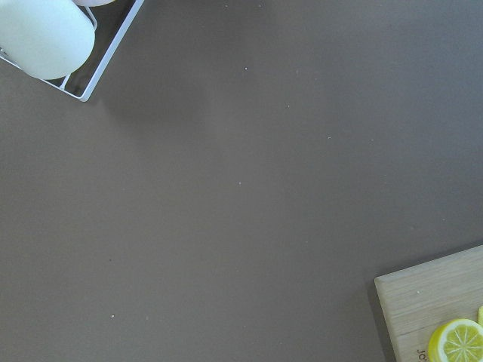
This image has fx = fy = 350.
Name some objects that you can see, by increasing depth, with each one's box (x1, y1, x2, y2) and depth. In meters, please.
1. white mug: [0, 0, 95, 79], 0.280 m
2. yellow lemon half: [428, 319, 483, 362], 0.374 m
3. wooden cutting board: [375, 246, 483, 362], 0.390 m
4. white wire dish rack: [0, 0, 144, 102], 0.401 m

